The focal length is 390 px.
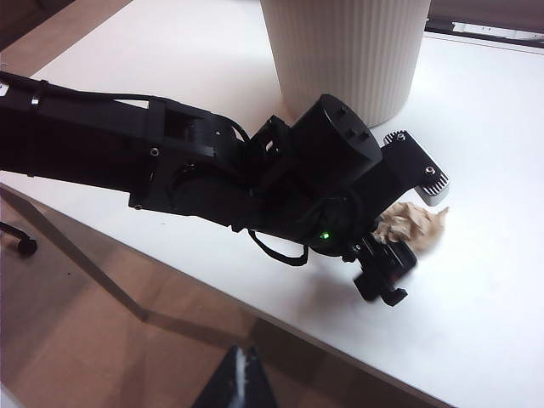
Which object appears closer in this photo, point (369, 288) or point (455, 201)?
point (369, 288)

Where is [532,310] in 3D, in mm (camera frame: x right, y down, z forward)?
(244, 103, 370)

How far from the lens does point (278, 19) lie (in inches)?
17.23

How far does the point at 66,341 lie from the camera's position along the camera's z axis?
125.6 cm

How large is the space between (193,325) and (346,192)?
1.04 metres

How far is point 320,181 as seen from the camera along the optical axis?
0.25 m

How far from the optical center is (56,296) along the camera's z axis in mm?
1366

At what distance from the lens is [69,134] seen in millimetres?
216

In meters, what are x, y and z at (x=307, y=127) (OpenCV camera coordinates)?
(0.019, -0.048, 0.245)

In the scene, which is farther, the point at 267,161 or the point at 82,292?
the point at 82,292

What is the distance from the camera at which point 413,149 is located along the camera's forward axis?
324mm

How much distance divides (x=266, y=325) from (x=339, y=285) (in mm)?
831

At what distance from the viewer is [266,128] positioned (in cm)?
26.5

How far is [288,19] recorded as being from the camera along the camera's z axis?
424 millimetres

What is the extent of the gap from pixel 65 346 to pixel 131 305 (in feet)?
0.85

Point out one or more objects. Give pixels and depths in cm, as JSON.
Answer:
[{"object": "wad", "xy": [413, 225], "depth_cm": 41.6}]

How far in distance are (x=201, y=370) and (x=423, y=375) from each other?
92.7cm

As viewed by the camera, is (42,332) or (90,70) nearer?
(90,70)
